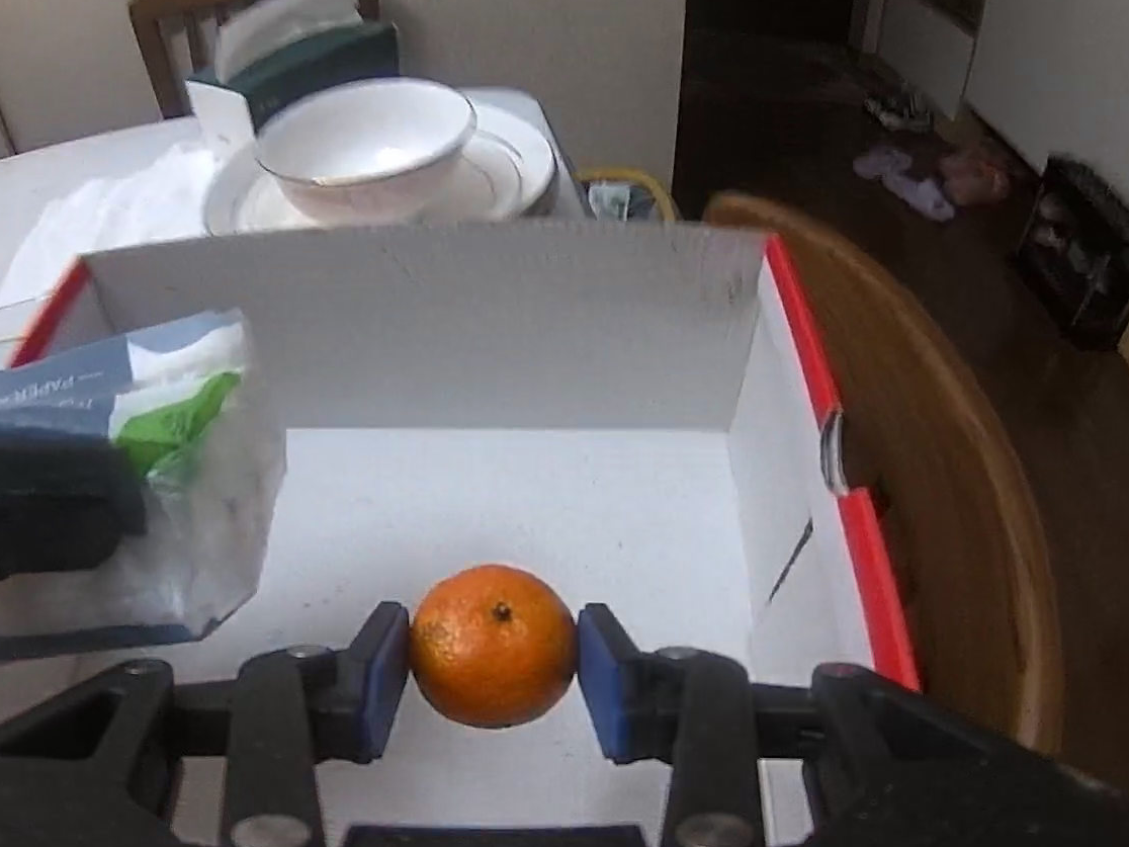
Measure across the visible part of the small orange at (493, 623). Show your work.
Actual size ≈ 3.2 cm
Edge pixels: (493, 565), (493, 727)
Size in pixels = 727 − 565 = 162 px
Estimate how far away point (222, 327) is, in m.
0.175
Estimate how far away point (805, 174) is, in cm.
192.1
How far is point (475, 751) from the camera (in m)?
0.251
